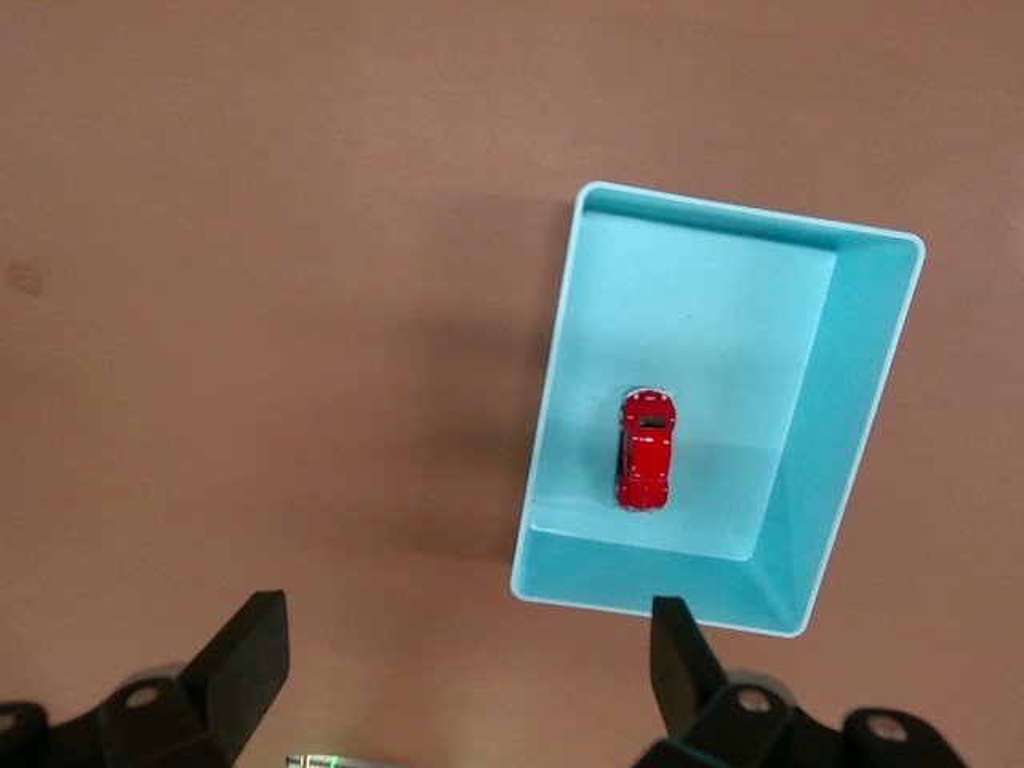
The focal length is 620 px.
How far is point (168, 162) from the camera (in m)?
0.504
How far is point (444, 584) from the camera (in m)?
0.598
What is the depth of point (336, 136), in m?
0.496
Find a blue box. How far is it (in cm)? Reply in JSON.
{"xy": [765, 316], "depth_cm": 52.5}
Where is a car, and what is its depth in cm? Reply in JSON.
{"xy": [648, 408], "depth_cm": 51.8}
